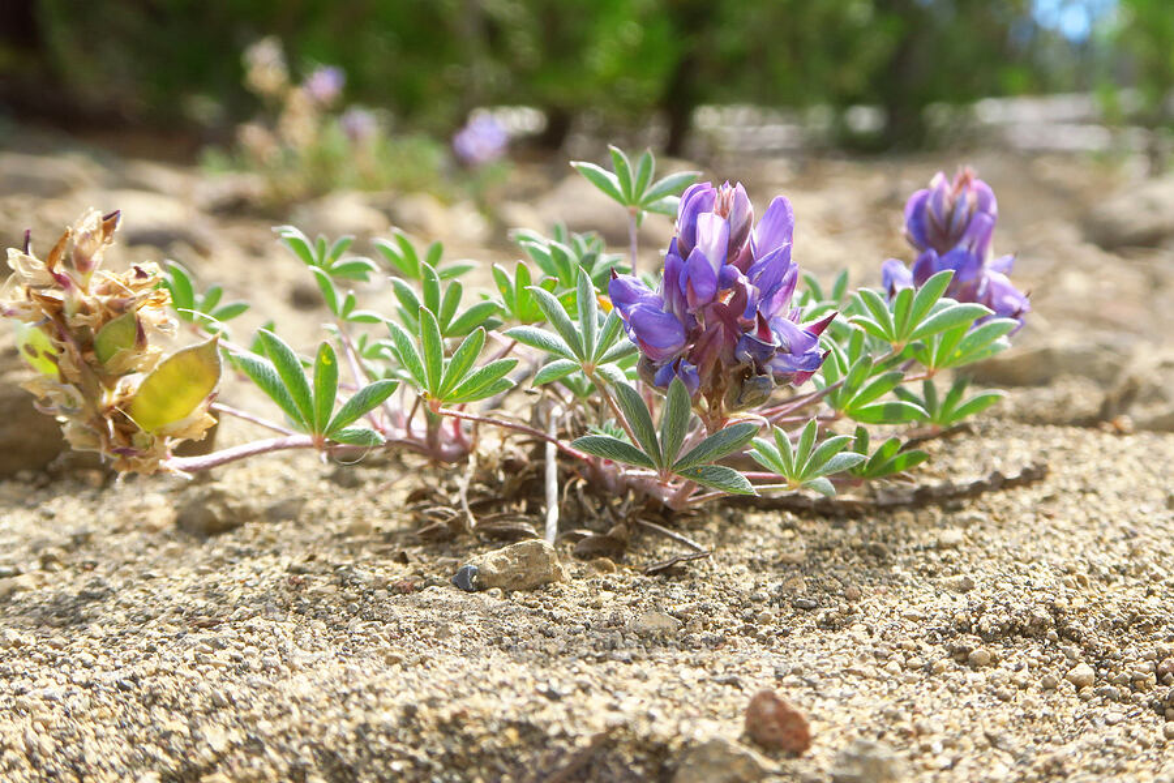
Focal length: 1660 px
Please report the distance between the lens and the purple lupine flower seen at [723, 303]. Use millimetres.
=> About 203 millimetres
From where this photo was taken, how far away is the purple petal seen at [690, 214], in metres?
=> About 0.204 metres
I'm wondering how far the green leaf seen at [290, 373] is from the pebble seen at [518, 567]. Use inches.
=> About 1.6 inches
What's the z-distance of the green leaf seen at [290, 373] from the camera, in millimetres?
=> About 218 millimetres
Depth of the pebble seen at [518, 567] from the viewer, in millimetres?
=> About 223 millimetres
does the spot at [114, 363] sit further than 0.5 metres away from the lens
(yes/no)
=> No
